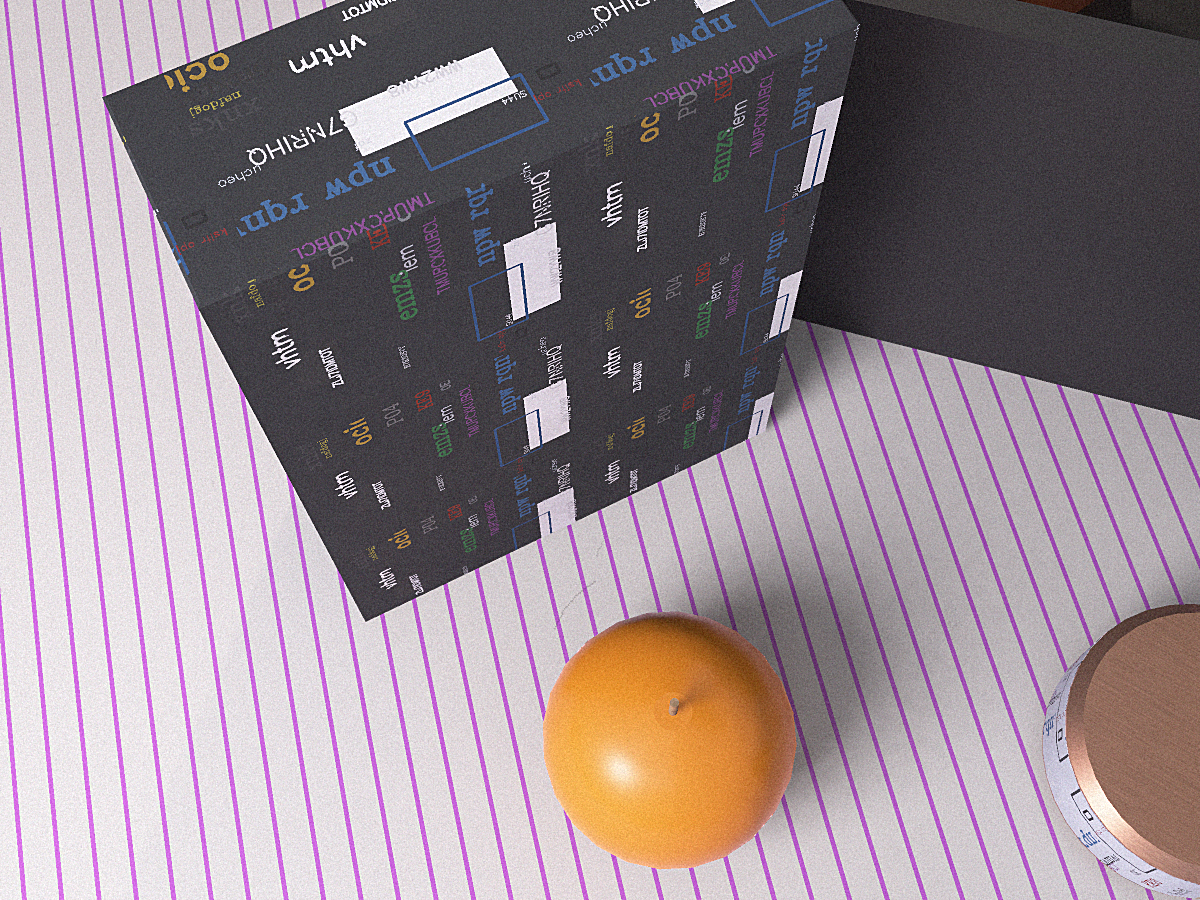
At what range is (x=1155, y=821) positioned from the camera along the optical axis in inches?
16.99

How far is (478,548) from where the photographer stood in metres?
0.48

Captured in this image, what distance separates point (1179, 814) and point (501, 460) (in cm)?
22.2

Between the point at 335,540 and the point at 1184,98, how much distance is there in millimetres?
255

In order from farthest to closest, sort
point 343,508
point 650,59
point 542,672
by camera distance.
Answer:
point 542,672 → point 343,508 → point 650,59

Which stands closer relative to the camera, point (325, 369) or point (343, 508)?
point (325, 369)

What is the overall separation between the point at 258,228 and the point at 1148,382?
0.33m

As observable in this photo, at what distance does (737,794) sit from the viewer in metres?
0.41

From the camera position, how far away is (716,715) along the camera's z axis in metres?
0.41

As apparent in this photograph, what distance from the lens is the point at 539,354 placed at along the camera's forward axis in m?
0.38

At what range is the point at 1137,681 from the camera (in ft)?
1.47

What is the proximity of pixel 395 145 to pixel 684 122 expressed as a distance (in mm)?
62

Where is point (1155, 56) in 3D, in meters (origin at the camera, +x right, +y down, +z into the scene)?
(0.139, -0.098, 0.373)

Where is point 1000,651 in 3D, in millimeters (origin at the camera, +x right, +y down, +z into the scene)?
(131, 66, 488)

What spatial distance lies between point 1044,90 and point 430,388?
178 mm

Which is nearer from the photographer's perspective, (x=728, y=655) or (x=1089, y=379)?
(x=728, y=655)

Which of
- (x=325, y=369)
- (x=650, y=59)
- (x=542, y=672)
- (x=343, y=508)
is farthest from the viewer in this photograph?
(x=542, y=672)

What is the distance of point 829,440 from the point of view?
1.698ft

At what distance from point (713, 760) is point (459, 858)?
102 millimetres

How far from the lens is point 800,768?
473 mm

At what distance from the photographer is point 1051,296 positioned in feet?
1.56

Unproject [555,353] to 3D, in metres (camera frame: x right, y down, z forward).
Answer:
(-0.012, -0.025, 0.387)

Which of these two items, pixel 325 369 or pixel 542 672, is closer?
pixel 325 369
